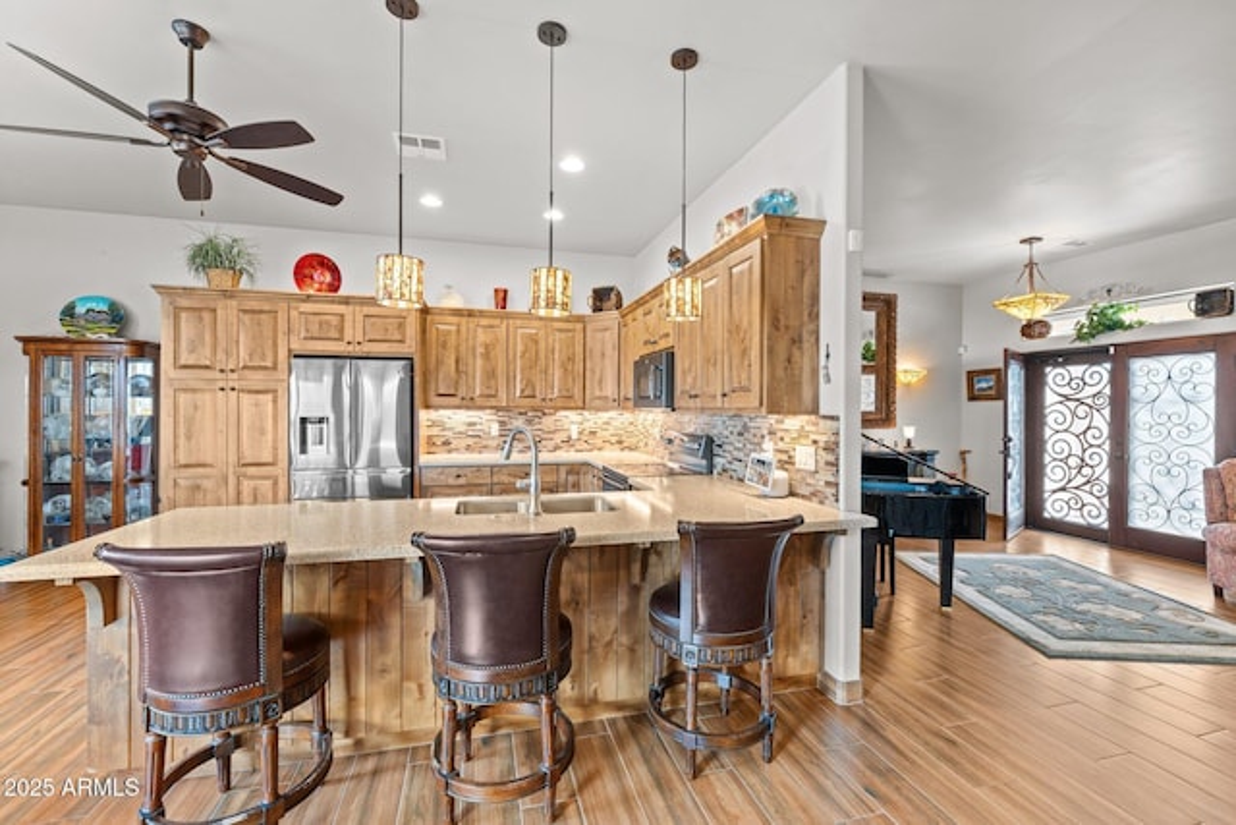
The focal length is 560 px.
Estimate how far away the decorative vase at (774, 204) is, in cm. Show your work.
Edges: (751, 204), (798, 202)
True size ≈ 25.1 cm
Size in the image = √((798 − 751)² + (204 − 202)²) = 47 px
Distance = focal length × true size ÷ size in the image = 560 × 25.1 ÷ 47 = 299.1 cm
